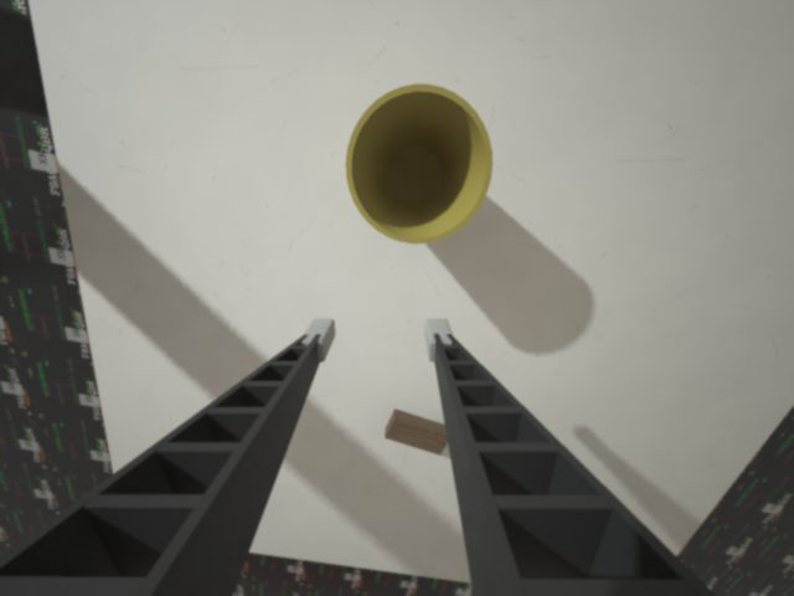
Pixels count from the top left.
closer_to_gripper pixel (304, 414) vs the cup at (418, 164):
the cup at (418, 164)
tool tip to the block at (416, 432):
200 millimeters
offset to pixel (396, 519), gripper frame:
right by 7 millimeters, then down by 320 millimeters, then forward by 114 millimeters
